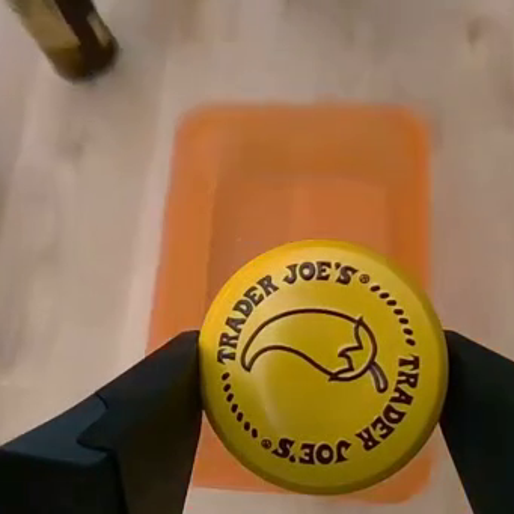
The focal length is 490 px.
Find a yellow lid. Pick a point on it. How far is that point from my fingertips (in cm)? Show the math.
Where the fingertips would meet: at (314, 361), depth ~ 11.0 cm
Yellow lid: at (323, 345), depth ~ 9.0 cm
Ahead = object depth - fingertip depth = 9.0 - 11.0 = -2.0 cm
Right of the fingertips ~ 0.0 cm
Down from the fingertips ~ -0.6 cm
Total distance = sqrt(ahead**2 + right**2 + down**2) = sqrt((-2.0)**2 + 0.0**2 + (-0.6)**2) = 2.1 cm
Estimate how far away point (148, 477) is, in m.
0.071
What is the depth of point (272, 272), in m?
0.095
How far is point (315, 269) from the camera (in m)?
0.093
